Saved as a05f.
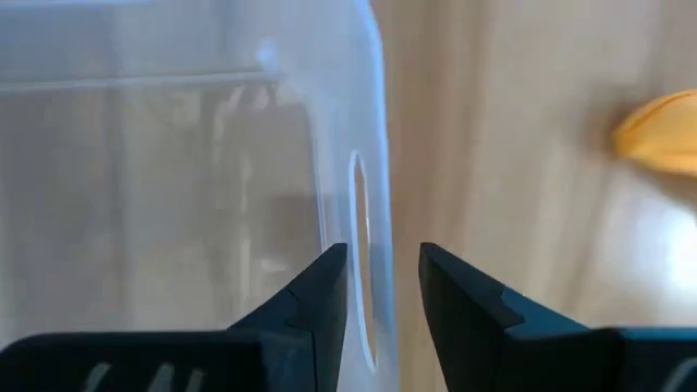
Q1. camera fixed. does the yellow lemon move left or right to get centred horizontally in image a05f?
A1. Left

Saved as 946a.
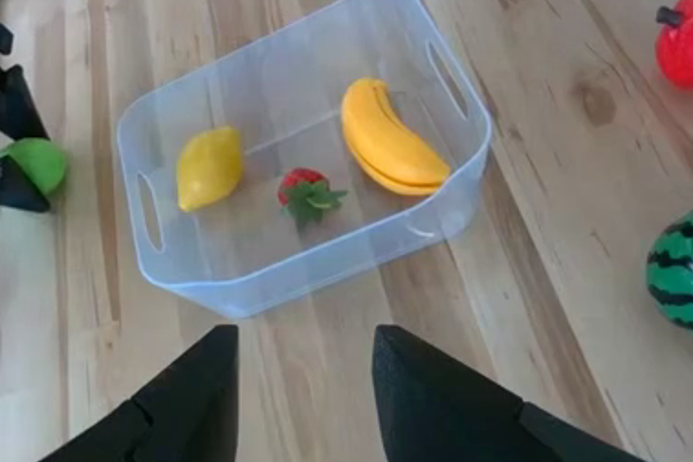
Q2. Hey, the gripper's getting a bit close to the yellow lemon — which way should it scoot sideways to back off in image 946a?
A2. Right

